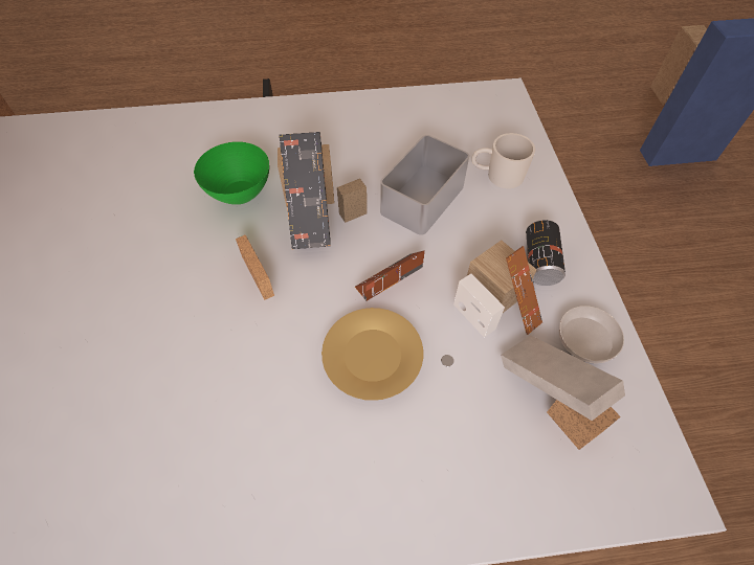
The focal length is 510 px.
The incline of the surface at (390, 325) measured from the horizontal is 21 deg.
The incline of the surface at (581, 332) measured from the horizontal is 0 deg.
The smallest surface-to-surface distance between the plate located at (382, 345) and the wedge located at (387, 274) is 2.6 centimeters.
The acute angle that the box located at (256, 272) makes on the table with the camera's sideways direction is 61 deg.
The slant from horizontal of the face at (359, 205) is 90 deg.
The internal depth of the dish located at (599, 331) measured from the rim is 2.4 centimeters.
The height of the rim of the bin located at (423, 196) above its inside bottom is 9.0 centimeters.
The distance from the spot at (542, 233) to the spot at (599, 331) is 21.4 centimeters.
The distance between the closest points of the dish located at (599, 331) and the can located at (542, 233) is 6.1 centimeters.
